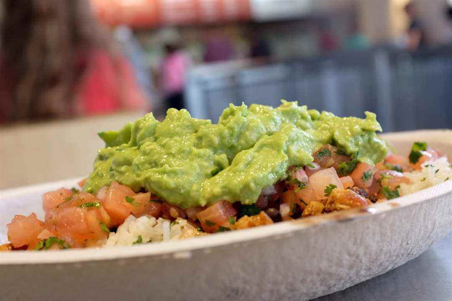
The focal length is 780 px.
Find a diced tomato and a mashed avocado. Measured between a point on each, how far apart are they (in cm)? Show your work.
Diced tomato: pixel (117, 202), depth ≈ 27.8 cm
Mashed avocado: pixel (226, 150), depth ≈ 28.4 cm
Gap in the image plane ≈ 4.3 cm
Depth gap = 28.4 - 27.8 = 0.6 cm
Straight-line distance = sqrt(gap in the image plane^2 + depth gap^2) = sqrt(4.3^2 + 0.6^2) = 4.3 cm
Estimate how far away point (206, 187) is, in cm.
27.0
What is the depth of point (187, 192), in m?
0.269
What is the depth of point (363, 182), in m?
0.293
